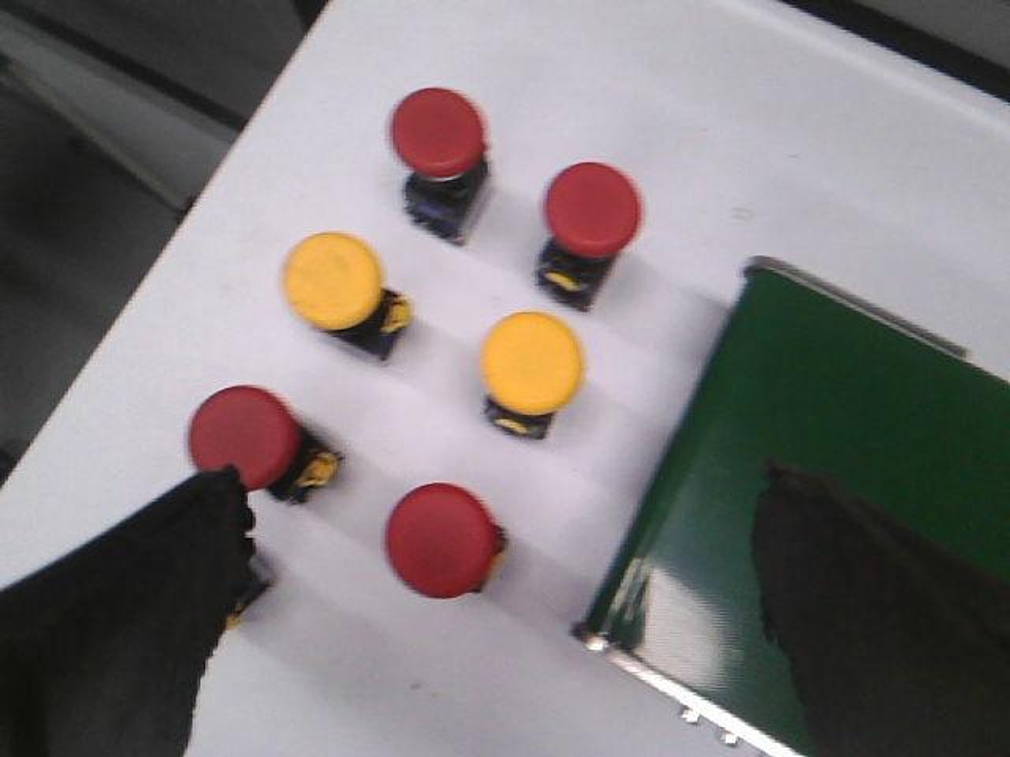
breadth of the yellow button near (531, 361): 0.036 metres
the yellow button near (531, 361) depth value: 0.277 metres
